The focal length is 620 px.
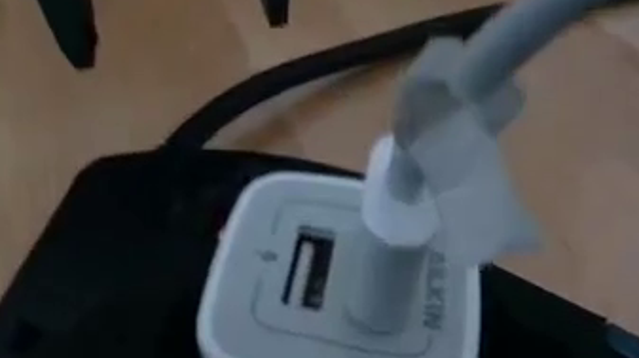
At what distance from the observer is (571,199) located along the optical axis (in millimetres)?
188

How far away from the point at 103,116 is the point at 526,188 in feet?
0.460

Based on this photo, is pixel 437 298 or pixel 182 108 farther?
pixel 182 108

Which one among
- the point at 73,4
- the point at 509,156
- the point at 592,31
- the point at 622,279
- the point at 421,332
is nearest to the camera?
the point at 421,332

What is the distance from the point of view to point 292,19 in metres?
0.250

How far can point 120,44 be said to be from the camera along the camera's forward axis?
238mm

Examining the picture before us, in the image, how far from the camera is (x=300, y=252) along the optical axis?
0.262 ft

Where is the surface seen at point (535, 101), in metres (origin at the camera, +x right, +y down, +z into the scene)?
(0.073, -0.027, 0.217)

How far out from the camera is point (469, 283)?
7.9cm

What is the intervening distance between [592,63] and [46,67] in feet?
0.672

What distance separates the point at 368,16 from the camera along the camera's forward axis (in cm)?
25.3

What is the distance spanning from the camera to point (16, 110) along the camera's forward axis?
20.9 centimetres

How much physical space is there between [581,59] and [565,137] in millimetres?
45

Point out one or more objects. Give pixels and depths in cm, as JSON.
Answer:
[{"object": "white charger block", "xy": [336, 319], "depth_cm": 7.5}]

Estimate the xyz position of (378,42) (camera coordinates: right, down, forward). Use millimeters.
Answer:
(21, -50, 229)

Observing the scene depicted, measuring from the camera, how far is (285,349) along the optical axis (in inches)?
2.84

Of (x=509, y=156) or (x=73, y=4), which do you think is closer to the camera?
(x=73, y=4)
